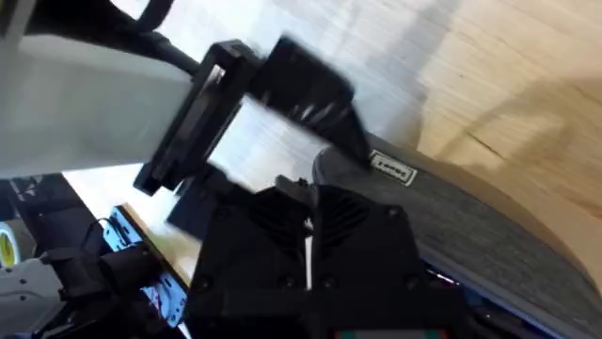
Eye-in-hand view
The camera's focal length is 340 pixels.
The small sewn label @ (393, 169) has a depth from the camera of 25.4 centimeters.
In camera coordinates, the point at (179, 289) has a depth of 48.1 centimeters.
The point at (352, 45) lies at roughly 32.5 centimeters from the camera.
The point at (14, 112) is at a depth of 10.8 centimeters.
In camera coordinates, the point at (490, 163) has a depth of 27.6 centimeters.
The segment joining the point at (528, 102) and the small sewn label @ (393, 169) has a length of 11.5 centimeters.
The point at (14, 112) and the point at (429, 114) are 27.4 centimeters apart.
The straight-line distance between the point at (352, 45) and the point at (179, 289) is 39.4 centimeters.
